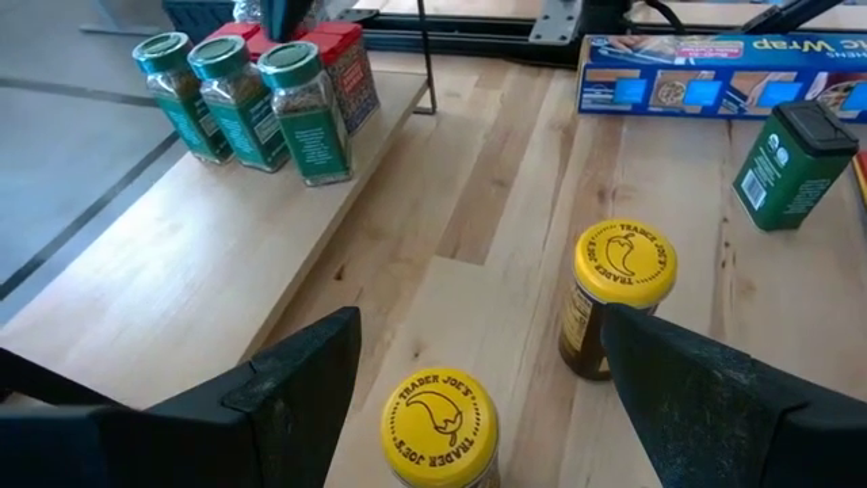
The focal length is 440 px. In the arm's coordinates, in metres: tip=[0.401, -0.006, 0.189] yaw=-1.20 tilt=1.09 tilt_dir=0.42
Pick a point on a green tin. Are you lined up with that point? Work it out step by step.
Green tin: at (794, 161)
Spot straight below the gripper: (486, 440)
Offset right in the image ≈ 0.233 m
Offset up in the image ≈ 0.193 m
Image right, in the arm's axes = (cos(yaw), sin(yaw)) = (cos(-1.20), sin(-1.20)) = (0.362, -0.932)
Image up, in the arm's axes = (-sin(yaw), cos(yaw)) = (0.932, 0.362)
Move = offset right · image right + offset up · image up = 0.233 · (0.362, -0.932) + 0.193 · (0.932, 0.362) = (0.264, -0.147) m
Target = tip + move = (0.401, -0.006) + (0.264, -0.147) = (0.665, -0.153) m
Length of the move = √(0.264² + (-0.147)²) = 0.302 m
Lined up (within 0.02 m)? 0.302 ≥ 0.02, so no
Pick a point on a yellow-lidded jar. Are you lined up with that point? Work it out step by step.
Yellow-lidded jar: at (440, 416)
Spot straight below the gripper: (486, 440)
Offset right in the image ≈ -0.018 m
Offset up in the image ≈ 0.010 m
Image right, in the arm's axes = (cos(yaw), sin(yaw)) = (cos(-1.20), sin(-1.20)) = (0.362, -0.932)
Image up, in the arm's axes = (-sin(yaw), cos(yaw)) = (0.932, 0.362)
Move = offset right · image right + offset up · image up = -0.018 · (0.362, -0.932) + 0.010 · (0.932, 0.362) = (0.003, 0.020) m
Target = tip + move = (0.401, -0.006) + (0.003, 0.020) = (0.404, 0.014) m
Length of the move = √(0.003² + 0.020²) = 0.02022 m
Lined up (within 0.02 m)? 0.02022 ≥ 0.02, so no
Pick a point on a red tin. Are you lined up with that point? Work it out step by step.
Red tin: at (350, 71)
Spot straight below the gripper: (486, 440)
Offset right in the image ≈ -0.096 m
Offset up in the image ≈ 0.324 m
Image right, in the arm's axes = (cos(yaw), sin(yaw)) = (cos(-1.20), sin(-1.20)) = (0.362, -0.932)
Image up, in the arm's axes = (-sin(yaw), cos(yaw)) = (0.932, 0.362)
Move = offset right · image right + offset up · image up = -0.096 · (0.362, -0.932) + 0.324 · (0.932, 0.362) = (0.267, 0.207) m
Target = tip + move = (0.401, -0.006) + (0.267, 0.207) = (0.668, 0.201) m
Length of the move = √(0.267² + 0.207²) = 0.338 m
Lined up (within 0.02 m)? 0.338 ≥ 0.02, so no
